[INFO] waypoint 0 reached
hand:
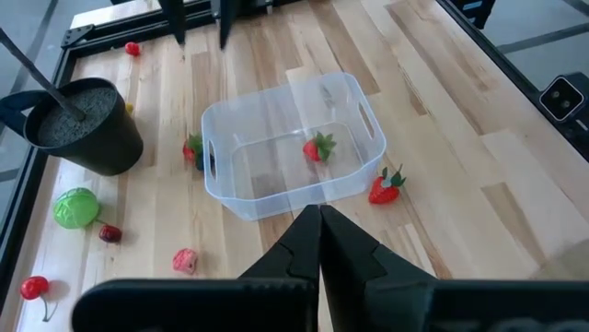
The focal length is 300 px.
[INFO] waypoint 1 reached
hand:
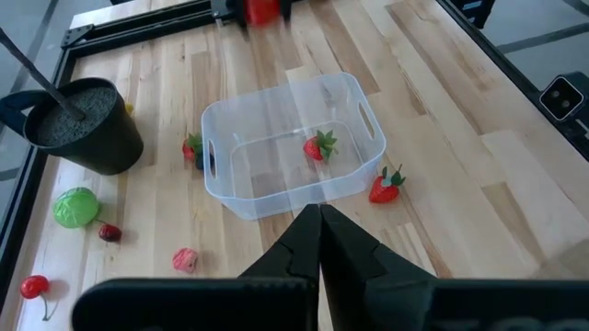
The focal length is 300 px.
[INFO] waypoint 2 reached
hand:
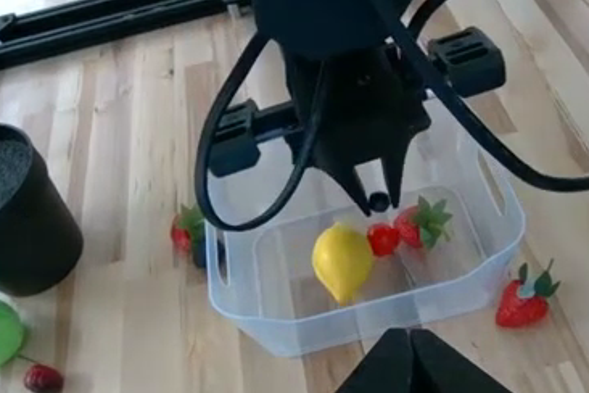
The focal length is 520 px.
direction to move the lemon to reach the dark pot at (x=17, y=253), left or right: left
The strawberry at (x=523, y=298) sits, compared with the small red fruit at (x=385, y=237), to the right in the photo.
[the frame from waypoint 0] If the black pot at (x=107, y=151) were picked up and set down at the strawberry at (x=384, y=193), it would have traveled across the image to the right.
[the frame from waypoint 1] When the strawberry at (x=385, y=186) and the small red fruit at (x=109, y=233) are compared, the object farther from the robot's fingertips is the small red fruit.
